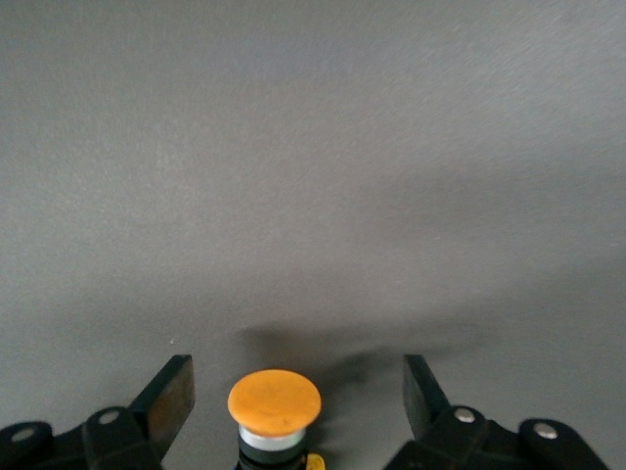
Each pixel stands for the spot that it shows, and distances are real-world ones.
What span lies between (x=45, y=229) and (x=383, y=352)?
168 millimetres

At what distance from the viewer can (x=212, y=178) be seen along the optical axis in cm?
16.9

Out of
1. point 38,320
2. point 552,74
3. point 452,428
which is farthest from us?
point 38,320

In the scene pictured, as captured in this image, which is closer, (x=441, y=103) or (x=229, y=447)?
(x=441, y=103)

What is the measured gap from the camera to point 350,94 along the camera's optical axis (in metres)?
0.161

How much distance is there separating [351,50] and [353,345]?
0.427ft

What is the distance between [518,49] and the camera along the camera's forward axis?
15.6 cm

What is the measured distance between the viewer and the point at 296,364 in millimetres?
179

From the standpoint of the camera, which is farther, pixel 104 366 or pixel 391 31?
pixel 104 366

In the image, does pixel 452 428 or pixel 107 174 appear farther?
pixel 107 174

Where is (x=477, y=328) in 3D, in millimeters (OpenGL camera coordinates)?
(74, -42, -173)

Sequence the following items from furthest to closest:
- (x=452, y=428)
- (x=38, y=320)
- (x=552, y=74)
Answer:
(x=38, y=320) → (x=552, y=74) → (x=452, y=428)

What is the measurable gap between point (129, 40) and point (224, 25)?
0.042m

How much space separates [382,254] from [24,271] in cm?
16.9

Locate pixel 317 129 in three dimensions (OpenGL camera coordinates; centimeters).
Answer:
(0.1, 4.6, -16.4)

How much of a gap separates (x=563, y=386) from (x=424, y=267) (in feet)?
0.285

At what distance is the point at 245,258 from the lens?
17.3 cm

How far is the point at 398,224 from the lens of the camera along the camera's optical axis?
16.8 cm

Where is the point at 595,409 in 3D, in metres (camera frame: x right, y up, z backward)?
(0.131, -0.081, -0.175)

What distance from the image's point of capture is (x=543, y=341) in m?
0.172

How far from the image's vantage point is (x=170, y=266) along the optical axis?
0.175m

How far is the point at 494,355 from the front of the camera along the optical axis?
17.4 cm

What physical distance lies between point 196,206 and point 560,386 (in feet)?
0.617
